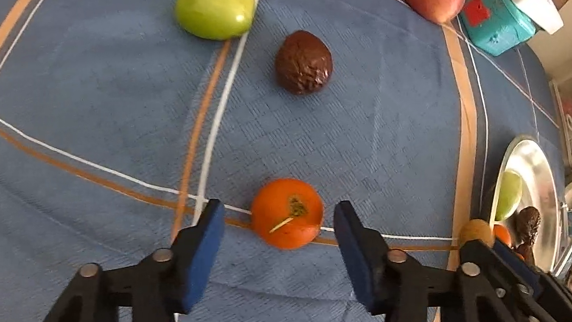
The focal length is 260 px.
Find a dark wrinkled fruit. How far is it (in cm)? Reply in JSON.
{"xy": [304, 66], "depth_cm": 13.9}
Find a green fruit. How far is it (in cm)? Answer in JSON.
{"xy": [217, 10], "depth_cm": 13.4}
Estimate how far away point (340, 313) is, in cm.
12.9
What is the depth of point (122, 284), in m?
0.06
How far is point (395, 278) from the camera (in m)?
0.07
